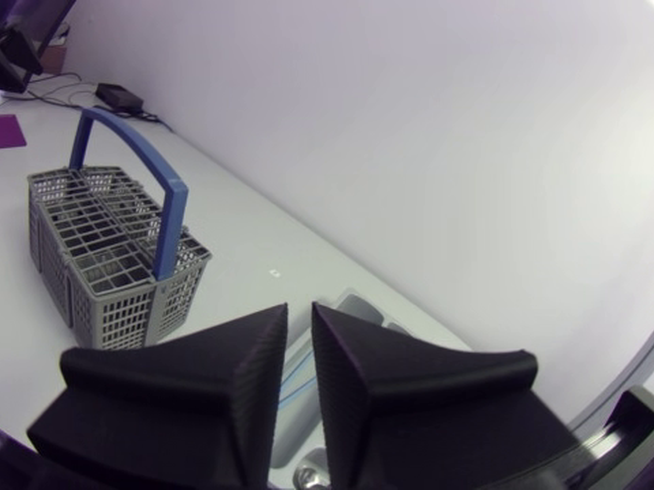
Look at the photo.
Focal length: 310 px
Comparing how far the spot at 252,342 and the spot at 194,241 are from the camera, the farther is the spot at 194,241.
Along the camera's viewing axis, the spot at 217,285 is 461 millimetres out.
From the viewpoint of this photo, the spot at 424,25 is 580 millimetres away.
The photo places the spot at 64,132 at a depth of 557 millimetres.
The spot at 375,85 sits 673 millimetres from the camera.
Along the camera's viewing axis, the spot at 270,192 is 854 millimetres out.
